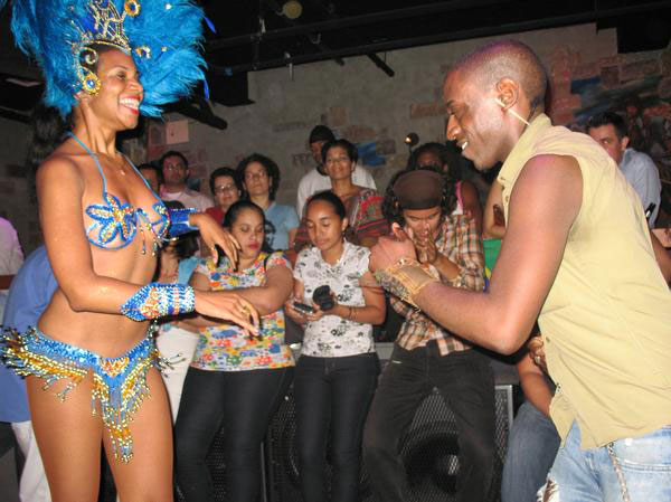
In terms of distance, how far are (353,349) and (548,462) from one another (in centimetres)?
119

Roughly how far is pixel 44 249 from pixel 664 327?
2733 mm

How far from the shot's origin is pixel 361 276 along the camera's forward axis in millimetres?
3701

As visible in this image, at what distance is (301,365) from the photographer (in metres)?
3.53

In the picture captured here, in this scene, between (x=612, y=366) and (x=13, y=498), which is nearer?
(x=612, y=366)

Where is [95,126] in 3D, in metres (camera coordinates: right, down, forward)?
(-0.88, -0.45, 2.27)

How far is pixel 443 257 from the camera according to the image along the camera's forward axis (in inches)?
123

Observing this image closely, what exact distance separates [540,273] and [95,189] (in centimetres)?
148

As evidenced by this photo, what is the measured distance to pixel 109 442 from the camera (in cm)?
214

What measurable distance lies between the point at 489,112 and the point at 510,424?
213cm

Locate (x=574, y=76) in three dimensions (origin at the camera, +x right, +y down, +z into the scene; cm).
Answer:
(295, -216, 765)

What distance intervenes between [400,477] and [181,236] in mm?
2068

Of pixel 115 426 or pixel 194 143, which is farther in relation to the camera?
pixel 194 143

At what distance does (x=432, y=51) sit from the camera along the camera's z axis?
841cm

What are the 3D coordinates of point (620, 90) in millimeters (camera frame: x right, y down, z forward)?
(3456, -1955, 7512)

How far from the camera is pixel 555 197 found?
1.36 meters

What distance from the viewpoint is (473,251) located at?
3406 millimetres

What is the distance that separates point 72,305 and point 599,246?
5.04 feet

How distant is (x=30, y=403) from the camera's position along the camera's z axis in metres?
2.09

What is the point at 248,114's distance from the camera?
9.31 meters

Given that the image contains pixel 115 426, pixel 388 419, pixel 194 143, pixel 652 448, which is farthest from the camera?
pixel 194 143

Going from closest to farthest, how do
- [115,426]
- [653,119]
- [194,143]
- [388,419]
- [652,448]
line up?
1. [652,448]
2. [115,426]
3. [388,419]
4. [653,119]
5. [194,143]

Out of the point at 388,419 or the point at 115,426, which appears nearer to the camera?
the point at 115,426
